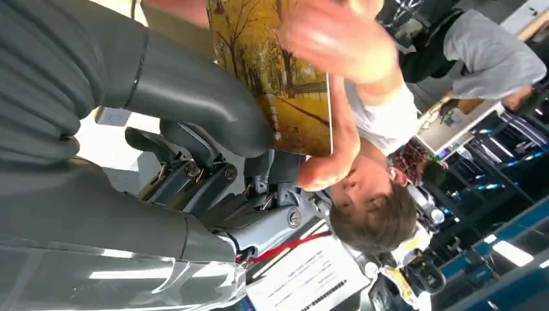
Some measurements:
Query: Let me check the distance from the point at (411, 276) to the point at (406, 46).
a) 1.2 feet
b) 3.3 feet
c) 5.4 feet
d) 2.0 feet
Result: c
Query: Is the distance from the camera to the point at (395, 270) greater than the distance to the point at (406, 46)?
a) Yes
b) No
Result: b
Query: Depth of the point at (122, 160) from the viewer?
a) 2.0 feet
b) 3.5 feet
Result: a
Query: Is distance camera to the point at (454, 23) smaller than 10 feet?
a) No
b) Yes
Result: b
